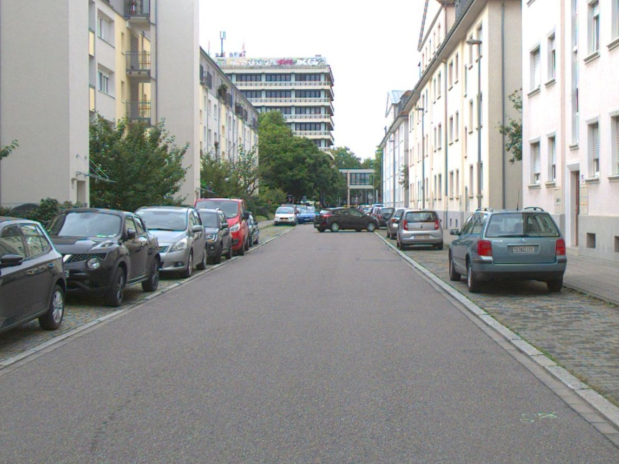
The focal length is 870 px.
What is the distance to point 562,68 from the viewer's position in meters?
25.9

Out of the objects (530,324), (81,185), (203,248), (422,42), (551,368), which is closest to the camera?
(551,368)

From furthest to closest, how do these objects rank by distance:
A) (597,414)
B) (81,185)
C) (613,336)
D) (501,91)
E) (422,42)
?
(422,42) > (501,91) > (81,185) > (613,336) > (597,414)

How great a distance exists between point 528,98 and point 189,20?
27.9 metres

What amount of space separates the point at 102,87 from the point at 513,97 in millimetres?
23377

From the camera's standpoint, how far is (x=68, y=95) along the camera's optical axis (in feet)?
94.6

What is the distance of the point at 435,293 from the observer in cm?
1578

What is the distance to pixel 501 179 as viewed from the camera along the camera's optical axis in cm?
3791

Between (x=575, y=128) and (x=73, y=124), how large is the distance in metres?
16.1

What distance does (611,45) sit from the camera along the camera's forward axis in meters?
20.9

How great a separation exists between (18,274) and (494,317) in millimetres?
6323

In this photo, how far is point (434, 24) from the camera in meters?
57.3

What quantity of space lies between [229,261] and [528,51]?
12.7m

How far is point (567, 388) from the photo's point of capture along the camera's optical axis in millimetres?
7421

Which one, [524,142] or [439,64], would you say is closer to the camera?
[524,142]

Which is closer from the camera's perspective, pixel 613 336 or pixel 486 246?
pixel 613 336

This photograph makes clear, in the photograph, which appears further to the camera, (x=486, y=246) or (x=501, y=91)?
(x=501, y=91)

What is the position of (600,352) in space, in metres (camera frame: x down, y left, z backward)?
(1.21, -3.06, -9.02)

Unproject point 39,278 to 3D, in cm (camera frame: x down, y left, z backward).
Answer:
(55, 334, -1109)

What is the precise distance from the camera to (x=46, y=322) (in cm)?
1195

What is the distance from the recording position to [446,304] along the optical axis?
45.7ft

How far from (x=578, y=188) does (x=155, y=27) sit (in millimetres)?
33959

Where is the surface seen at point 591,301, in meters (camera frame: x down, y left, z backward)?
(1.06, -4.48, -13.69)
